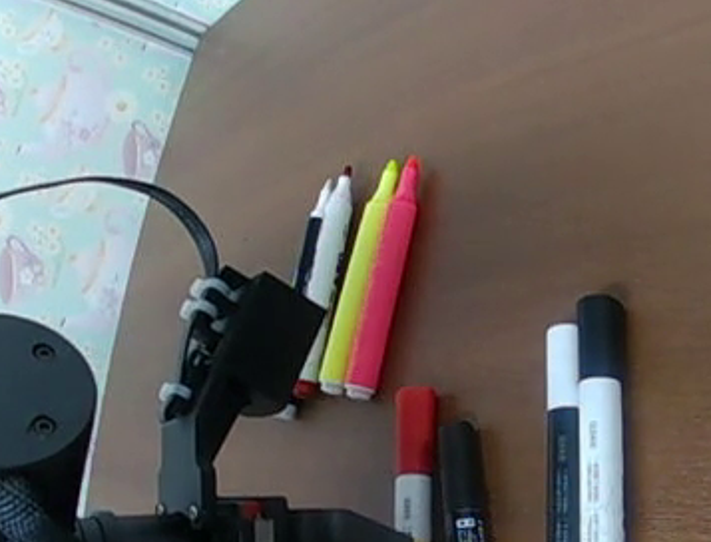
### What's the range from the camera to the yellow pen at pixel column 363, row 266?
About 0.417 m

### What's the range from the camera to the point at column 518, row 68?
About 0.391 m

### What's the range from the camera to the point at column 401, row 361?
About 0.390 m

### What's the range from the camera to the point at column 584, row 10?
About 0.368 m

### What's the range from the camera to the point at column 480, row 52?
About 0.423 m

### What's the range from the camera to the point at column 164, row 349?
About 0.653 m

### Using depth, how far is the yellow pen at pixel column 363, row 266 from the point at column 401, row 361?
About 0.055 m

